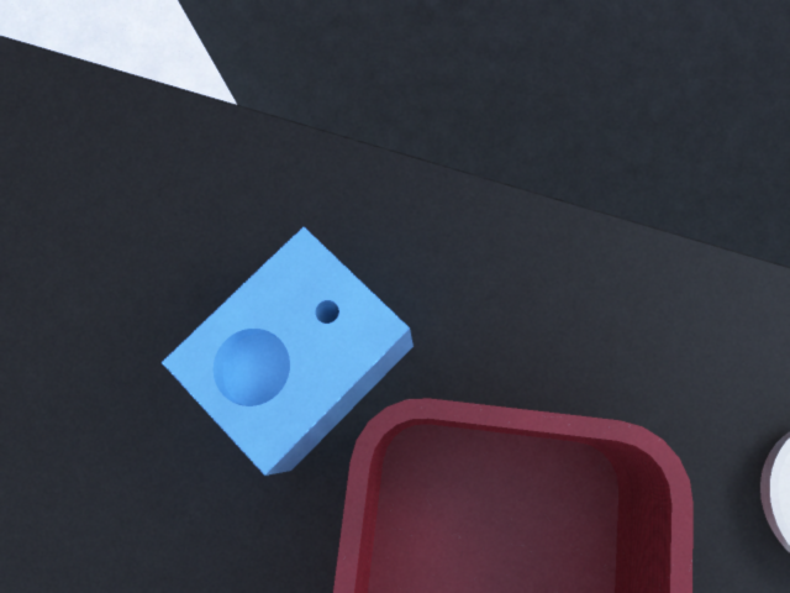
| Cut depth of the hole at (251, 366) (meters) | 0.013 |
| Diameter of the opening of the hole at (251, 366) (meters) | 0.034 |
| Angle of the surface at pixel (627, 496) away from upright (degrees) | 0 |
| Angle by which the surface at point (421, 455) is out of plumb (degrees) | 90 |
